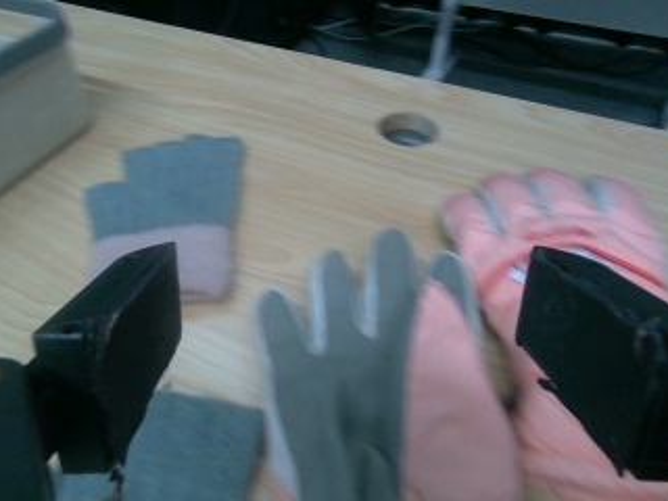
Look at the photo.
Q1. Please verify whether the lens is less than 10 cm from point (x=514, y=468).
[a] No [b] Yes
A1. a

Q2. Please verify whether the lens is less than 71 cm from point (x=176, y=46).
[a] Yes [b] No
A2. a

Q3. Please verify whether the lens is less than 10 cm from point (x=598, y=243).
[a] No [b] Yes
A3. a

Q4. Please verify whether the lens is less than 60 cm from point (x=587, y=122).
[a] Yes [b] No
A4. a

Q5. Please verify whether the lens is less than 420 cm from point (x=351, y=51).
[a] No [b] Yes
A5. b

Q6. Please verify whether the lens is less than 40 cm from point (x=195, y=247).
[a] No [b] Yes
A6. b

